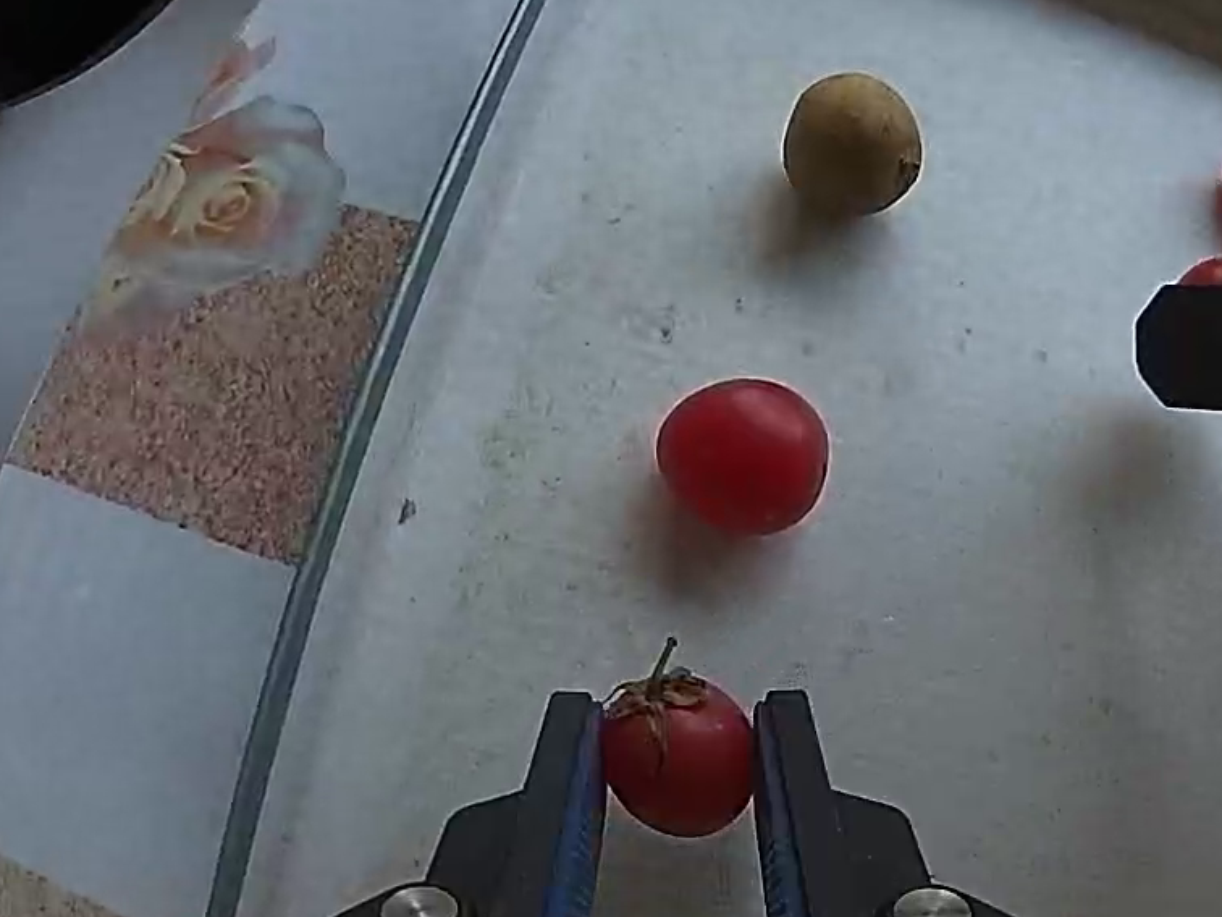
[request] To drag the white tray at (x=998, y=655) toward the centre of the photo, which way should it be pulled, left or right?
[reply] Left
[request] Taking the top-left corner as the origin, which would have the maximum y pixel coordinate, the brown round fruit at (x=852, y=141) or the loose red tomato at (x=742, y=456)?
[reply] The loose red tomato
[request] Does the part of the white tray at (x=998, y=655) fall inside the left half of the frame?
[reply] No
